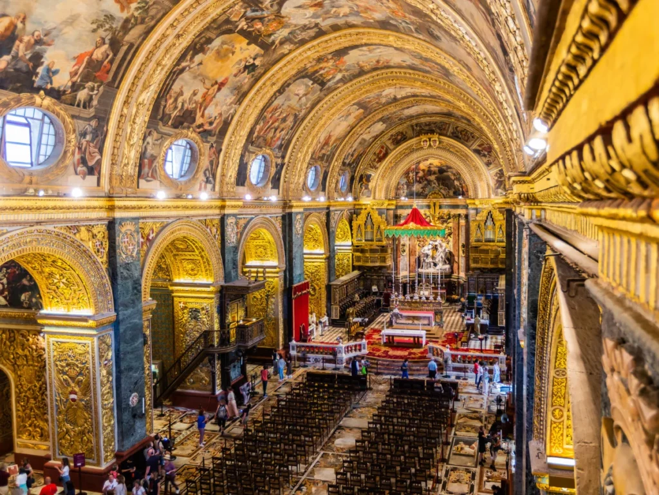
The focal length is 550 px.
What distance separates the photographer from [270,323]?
1005 inches

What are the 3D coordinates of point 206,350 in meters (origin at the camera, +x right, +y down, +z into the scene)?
(-4.29, 3.60, 19.22)

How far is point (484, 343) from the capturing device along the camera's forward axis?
90.8ft

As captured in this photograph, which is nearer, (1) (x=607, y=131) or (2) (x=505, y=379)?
(1) (x=607, y=131)

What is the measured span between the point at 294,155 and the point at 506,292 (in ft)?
37.4

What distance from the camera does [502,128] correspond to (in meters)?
15.5

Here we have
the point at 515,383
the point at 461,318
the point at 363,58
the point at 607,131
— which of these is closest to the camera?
the point at 607,131

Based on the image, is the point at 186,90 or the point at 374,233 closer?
the point at 186,90

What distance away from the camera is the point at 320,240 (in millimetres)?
31578

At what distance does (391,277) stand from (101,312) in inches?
1024

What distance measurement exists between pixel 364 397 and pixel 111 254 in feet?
36.2

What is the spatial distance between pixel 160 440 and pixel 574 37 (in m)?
16.5

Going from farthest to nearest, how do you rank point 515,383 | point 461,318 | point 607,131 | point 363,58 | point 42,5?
point 461,318, point 363,58, point 515,383, point 42,5, point 607,131

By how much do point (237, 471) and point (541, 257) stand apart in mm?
8742

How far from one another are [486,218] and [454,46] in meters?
22.7

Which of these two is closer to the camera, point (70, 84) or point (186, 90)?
point (70, 84)

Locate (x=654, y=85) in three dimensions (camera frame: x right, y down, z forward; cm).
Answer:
(64, -32, 108)

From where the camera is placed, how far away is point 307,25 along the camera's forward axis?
16.9 metres

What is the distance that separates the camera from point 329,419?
1739cm

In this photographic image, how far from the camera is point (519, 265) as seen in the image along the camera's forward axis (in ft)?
42.0

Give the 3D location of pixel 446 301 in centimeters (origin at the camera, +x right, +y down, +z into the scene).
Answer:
(813, 372, 3822)

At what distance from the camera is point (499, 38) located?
24.8ft

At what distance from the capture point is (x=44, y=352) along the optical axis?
15172 mm
